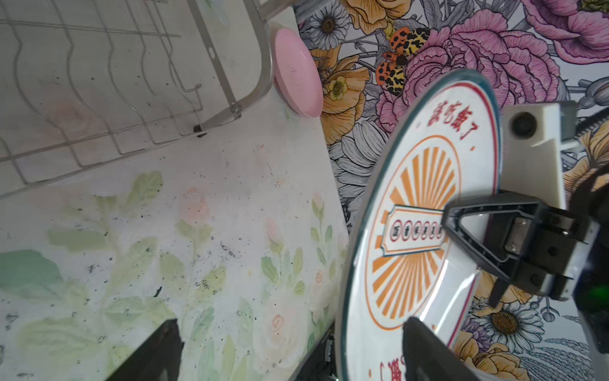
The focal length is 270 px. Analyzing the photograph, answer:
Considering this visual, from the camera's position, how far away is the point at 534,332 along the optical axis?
0.65 meters

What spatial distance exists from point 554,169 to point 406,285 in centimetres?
16.2

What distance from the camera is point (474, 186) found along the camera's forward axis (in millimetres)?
221

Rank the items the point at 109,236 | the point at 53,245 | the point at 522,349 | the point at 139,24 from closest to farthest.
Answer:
the point at 53,245 → the point at 109,236 → the point at 139,24 → the point at 522,349

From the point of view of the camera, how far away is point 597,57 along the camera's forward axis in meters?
0.53

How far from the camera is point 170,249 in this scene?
30.6cm

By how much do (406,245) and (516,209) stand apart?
114 mm

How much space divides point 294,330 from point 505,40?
69.6 cm

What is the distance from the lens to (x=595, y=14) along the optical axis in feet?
1.72

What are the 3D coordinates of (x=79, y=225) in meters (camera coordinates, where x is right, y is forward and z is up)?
(-0.201, 0.237, -0.029)

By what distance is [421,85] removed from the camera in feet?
2.23

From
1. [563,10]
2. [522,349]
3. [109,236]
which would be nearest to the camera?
[109,236]

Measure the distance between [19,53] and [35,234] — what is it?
0.14 m

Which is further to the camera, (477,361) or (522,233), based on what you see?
(477,361)

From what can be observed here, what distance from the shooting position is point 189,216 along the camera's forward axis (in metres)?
0.33

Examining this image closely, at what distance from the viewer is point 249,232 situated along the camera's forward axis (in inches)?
16.49

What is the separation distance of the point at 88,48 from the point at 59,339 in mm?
253

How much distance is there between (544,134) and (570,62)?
503 mm

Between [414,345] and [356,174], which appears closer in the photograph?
[414,345]

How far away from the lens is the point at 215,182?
0.38 meters

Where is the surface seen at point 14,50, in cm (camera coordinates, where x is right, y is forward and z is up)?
(-24.6, 21.6, 11.0)

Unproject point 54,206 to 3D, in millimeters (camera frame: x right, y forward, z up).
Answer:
(-213, 224, -13)

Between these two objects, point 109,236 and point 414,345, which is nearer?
point 414,345
